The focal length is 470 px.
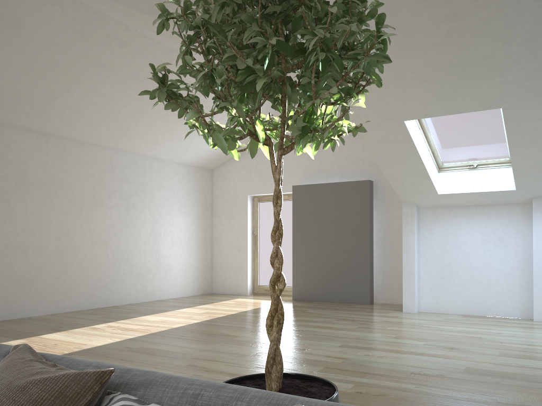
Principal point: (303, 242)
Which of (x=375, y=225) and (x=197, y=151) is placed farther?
(x=197, y=151)

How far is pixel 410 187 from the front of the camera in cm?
689

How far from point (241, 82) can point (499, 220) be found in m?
6.33

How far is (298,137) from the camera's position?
1.41 metres

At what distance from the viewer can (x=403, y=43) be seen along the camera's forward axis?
14.2 ft

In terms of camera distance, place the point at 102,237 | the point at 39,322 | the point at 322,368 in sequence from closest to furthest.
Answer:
the point at 322,368 → the point at 39,322 → the point at 102,237

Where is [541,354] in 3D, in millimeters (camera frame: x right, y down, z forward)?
(2250, 1072, 4447)

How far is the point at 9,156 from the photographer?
21.9 ft

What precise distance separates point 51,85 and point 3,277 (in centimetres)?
276

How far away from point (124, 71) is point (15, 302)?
3637mm

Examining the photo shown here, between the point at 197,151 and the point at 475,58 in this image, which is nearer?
the point at 475,58

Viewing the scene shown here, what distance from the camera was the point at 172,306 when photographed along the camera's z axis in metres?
8.12

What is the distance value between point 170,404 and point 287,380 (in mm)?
629

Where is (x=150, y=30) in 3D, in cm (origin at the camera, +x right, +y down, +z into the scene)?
(-177, -245, 545)

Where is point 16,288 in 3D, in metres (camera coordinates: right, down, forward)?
(-4.13, 0.67, 6.76)

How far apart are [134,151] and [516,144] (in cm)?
640

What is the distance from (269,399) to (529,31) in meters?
4.14

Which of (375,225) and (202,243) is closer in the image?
(375,225)

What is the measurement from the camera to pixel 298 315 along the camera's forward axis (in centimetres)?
708

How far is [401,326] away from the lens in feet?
19.9

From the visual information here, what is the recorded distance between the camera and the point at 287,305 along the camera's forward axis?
8326 millimetres

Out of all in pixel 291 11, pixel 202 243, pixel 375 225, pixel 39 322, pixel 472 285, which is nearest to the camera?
pixel 291 11

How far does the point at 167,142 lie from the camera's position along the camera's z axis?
28.5 feet
